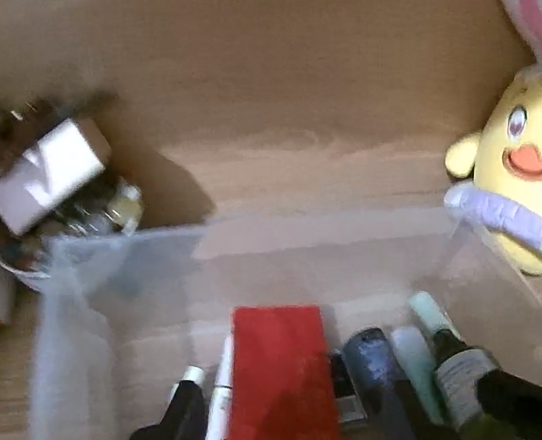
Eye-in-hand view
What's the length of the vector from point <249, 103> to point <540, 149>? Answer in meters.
About 0.227m, straight-line.

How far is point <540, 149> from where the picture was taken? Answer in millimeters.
Somewhere near 271mm.

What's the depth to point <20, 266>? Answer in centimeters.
It's 22.7cm away.

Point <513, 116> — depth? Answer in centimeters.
It's roughly 29.8cm from the lens.

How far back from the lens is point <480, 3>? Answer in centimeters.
Close to 29.5cm.

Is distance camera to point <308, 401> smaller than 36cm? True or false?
true

